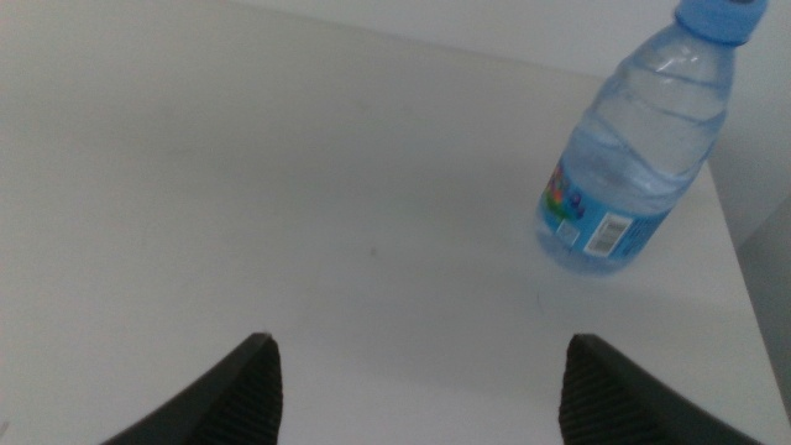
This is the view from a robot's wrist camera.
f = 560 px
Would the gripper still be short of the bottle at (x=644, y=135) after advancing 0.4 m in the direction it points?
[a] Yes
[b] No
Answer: [b]
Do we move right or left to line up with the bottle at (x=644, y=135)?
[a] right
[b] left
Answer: [a]
